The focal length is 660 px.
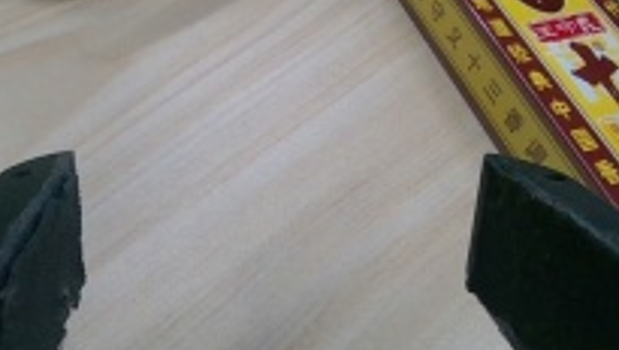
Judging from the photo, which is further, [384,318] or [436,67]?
[436,67]

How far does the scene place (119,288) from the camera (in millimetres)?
155

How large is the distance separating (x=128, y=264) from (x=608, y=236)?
11.3 centimetres

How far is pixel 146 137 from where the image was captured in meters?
0.181

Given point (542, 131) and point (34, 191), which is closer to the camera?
point (34, 191)

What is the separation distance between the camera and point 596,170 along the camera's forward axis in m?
0.185

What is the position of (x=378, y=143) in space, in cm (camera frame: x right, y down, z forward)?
(2.0, -1.0, 20.2)

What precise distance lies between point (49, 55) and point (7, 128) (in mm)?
29

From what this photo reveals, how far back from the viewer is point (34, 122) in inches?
6.80

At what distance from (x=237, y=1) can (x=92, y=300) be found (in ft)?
0.376

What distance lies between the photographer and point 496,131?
21.1 cm

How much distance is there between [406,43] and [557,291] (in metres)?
0.155

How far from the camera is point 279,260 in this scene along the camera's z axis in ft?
0.562

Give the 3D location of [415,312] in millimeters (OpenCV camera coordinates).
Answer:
(26, 35, 174)

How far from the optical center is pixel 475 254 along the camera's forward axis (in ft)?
0.338

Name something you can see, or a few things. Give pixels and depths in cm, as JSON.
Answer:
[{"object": "yellow-and-red box", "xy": [587, 73], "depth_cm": 20.6}]

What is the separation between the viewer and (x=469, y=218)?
0.195 m

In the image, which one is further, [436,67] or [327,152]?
[436,67]
